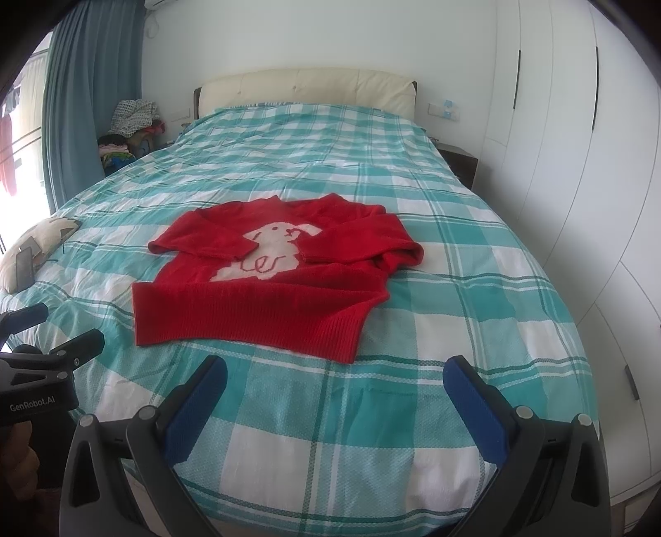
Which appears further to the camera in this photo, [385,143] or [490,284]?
[385,143]

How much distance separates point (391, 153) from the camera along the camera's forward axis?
3.237ft

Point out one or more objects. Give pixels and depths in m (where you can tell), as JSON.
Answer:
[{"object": "curtain", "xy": [86, 91]}, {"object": "wardrobe", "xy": [578, 123]}, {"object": "sweater", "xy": [264, 298], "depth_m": 0.287}]

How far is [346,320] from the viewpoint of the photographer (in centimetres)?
26.8

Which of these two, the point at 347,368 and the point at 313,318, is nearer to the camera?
the point at 347,368

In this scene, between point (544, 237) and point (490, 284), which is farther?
point (544, 237)

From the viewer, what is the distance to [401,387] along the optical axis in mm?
241

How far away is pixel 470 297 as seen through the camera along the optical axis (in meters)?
0.342

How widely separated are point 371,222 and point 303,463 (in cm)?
38.6

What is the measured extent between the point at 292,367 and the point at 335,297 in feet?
0.309

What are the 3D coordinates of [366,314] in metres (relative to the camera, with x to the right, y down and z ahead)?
(0.033, 0.031, 0.262)

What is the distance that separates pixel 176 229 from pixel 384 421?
0.486m

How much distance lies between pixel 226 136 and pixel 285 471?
1652 mm

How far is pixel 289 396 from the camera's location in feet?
0.757

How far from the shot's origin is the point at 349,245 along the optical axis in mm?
414

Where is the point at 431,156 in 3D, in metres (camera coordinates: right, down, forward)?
(0.465, -0.614, 1.056)

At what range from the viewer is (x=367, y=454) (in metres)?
0.197

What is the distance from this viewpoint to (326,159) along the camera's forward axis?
0.858m
